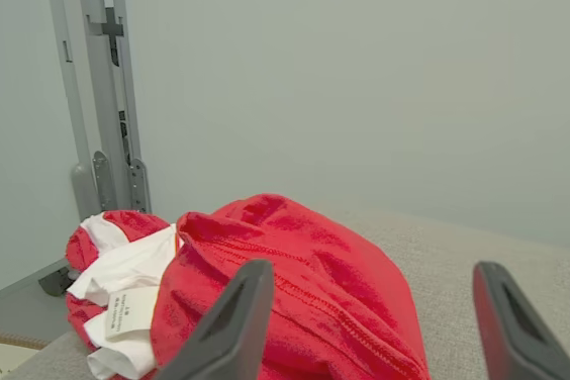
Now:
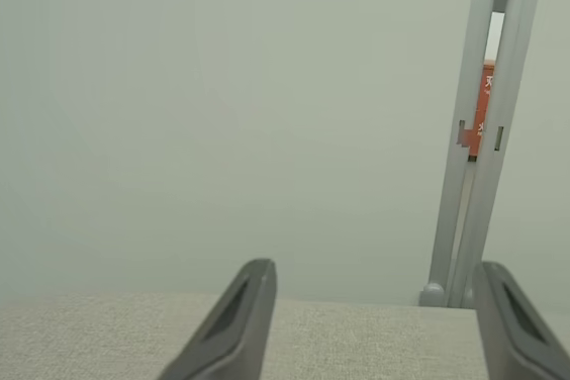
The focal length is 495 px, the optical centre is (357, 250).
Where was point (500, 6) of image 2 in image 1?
out of view
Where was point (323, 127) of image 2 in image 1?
[566, 93]
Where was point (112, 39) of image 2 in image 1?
[392, 5]
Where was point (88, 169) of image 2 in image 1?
[352, 115]
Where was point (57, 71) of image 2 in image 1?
[343, 31]
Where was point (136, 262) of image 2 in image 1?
[375, 199]
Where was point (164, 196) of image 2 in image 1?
[408, 144]
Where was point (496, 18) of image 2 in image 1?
out of view
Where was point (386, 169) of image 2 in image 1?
out of view
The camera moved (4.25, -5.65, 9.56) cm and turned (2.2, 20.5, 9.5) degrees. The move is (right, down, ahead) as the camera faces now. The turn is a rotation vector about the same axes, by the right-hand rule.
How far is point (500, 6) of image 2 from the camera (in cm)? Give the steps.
Match in image 1: out of view, so can't triangulate
Estimated depth ≈ 65.6 cm
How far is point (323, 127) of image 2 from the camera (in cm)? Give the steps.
Match in image 1: (566, 93)
Lens distortion: small
Corrected for the turn = (566, 93) rotated by (-2.2, -20.5, -9.5) degrees = (353, 108)
Shift in x = 353 - 323 = 30 px
Pixels from centre = 353 - 357 = -4 px
Depth = (focal length × move right - pixels from centre × move ahead) / shift = (495 × 4.25 - (-4) × 9.56) / 30 = (2103.75 - (-38.24)) / 30 = 2141.99 / 30 = 71.4 cm
